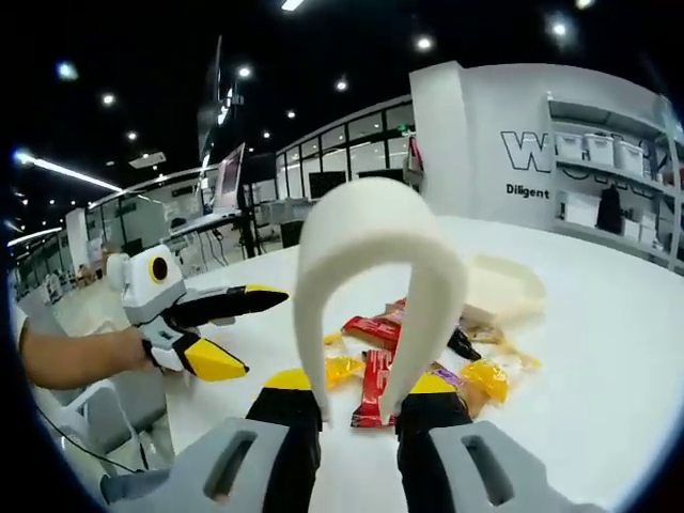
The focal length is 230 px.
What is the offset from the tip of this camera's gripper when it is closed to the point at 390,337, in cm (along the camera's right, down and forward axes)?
(2.5, 1.6, 9.7)

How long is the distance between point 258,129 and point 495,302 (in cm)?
557.0

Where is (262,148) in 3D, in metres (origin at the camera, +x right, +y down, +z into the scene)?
(-2.312, -2.998, 4.710)

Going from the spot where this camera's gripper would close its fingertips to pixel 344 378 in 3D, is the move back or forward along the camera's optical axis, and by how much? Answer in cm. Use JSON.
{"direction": "forward", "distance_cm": 6.1}

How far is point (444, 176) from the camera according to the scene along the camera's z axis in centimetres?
233.7

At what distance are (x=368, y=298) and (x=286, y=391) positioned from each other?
0.865 feet

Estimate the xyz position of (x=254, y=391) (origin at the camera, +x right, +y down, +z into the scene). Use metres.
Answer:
(-0.094, 0.116, 0.173)

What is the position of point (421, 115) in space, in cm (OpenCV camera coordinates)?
(82.5, -189.0, 224.9)

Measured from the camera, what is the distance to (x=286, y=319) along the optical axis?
0.967 ft

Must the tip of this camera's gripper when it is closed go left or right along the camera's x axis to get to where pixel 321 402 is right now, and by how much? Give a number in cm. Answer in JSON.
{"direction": "left", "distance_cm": 2.3}

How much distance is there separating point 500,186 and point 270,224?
160.23 inches

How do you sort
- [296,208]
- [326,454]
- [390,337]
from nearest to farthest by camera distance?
[326,454], [390,337], [296,208]

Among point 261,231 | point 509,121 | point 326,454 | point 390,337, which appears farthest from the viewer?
point 261,231

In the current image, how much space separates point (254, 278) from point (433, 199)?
2.538 meters

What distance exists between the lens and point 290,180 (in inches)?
212.64

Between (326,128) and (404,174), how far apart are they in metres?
2.849

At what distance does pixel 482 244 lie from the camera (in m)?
0.577

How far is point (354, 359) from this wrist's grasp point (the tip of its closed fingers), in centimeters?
7.3

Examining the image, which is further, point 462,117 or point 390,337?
point 462,117

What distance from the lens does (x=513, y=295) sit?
284 mm

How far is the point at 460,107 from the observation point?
73.93 inches

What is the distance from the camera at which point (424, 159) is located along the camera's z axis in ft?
7.986

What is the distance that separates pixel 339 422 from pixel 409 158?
2.797 m

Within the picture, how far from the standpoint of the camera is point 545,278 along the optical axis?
1.093 feet

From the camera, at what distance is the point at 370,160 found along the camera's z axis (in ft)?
12.602

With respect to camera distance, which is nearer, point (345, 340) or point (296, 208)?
point (345, 340)

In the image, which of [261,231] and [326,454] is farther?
[261,231]
